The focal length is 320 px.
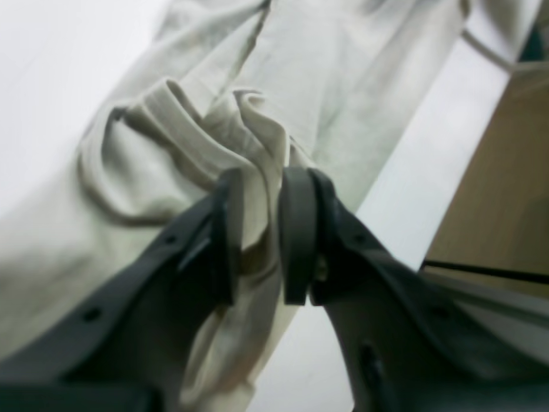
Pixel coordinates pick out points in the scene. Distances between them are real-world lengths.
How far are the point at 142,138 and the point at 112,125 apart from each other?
1.6 cm

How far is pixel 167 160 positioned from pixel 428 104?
0.187 m

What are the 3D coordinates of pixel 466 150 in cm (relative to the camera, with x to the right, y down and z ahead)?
(14.3, -4.2, 24.0)

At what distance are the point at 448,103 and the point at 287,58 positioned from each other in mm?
130

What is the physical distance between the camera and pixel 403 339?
0.198ft

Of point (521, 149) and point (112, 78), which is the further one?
point (521, 149)

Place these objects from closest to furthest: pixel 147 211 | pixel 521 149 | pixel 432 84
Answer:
pixel 147 211 < pixel 432 84 < pixel 521 149

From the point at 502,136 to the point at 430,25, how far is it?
1289mm

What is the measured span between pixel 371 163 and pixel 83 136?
17.6 cm

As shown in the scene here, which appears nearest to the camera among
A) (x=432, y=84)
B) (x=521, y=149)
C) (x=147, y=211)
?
(x=147, y=211)

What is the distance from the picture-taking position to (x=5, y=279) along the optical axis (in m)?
0.148

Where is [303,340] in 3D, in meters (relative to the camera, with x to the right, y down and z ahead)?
(0.018, 0.086, 0.205)

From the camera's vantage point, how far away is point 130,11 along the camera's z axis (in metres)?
0.188

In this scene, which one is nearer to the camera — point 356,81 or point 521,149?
point 356,81

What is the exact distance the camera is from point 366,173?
20.9cm

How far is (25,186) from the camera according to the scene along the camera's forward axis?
0.174 meters

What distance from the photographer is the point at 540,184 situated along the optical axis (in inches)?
50.57

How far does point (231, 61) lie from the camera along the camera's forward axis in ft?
0.601

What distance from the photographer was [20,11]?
17.6 centimetres

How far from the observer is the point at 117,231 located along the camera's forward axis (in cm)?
16.1

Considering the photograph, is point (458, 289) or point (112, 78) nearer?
point (112, 78)

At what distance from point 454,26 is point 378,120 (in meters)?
0.107

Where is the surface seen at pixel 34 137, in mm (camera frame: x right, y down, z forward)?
(-134, -38, 176)
